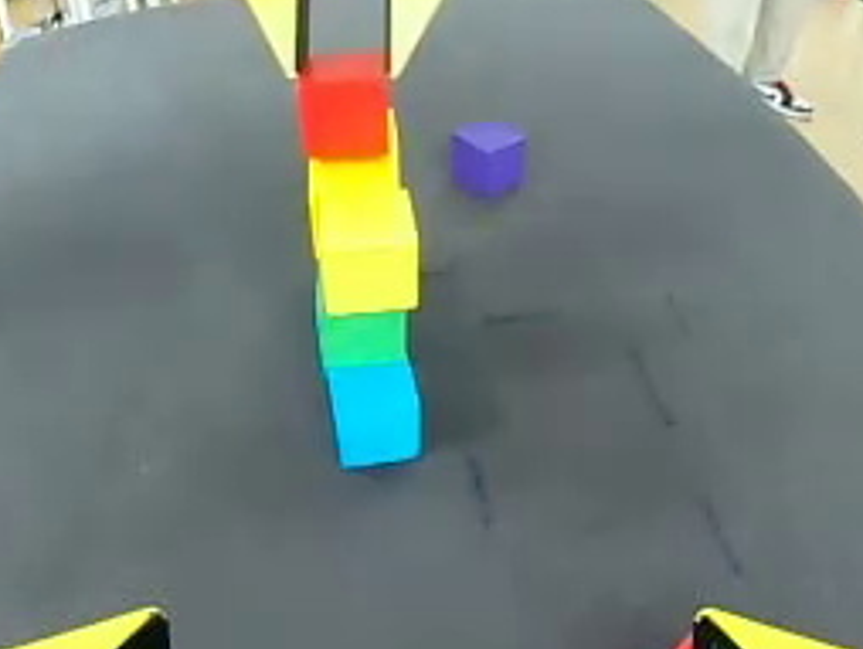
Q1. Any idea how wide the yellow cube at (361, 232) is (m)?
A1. Approx. 0.031 meters.

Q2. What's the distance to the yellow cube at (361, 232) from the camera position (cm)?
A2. Approx. 21.9 centimeters.

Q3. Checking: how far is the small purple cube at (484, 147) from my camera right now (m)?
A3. Approx. 0.376 meters.

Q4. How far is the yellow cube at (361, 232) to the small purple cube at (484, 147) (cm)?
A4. Approx. 18.1 centimeters.

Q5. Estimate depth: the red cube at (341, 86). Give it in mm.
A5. Approx. 229 millimeters.

